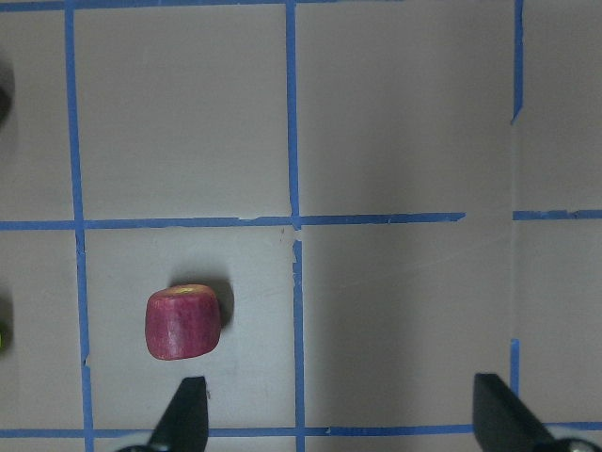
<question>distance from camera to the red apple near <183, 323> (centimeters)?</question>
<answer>About 42.9 cm</answer>
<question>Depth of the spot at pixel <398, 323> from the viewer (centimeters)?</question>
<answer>About 48.7 cm</answer>
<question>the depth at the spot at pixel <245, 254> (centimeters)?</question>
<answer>About 48.3 cm</answer>
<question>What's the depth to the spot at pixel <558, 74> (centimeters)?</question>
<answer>About 46.2 cm</answer>
